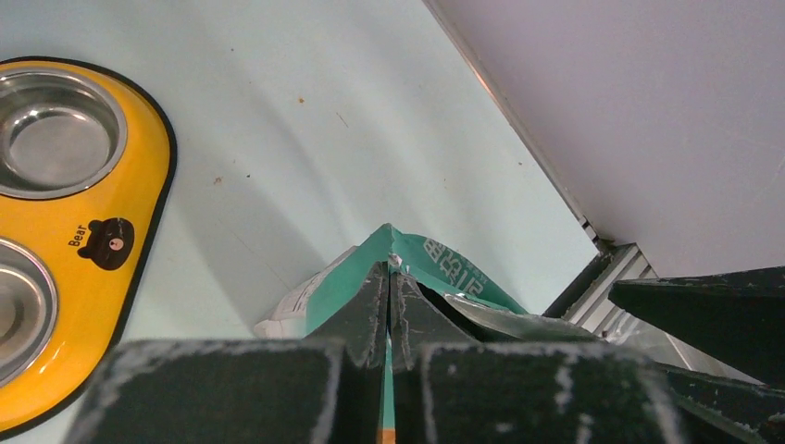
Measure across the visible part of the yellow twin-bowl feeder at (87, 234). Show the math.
Actual size ≈ 31.1 cm
Edges: (87, 65), (87, 376)
Size in pixels = 376 - 65 = 311 px
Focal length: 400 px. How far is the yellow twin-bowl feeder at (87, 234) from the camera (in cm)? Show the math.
Depth = focal length · actual size / size in pixels = 400 · 31.1 / 311 = 40.0 cm
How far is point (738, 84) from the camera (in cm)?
46.0
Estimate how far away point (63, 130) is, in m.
0.412
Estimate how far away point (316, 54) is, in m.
0.548
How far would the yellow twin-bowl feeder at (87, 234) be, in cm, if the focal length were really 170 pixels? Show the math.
Depth = focal length · actual size / size in pixels = 170 · 31.1 / 311 = 17.0 cm
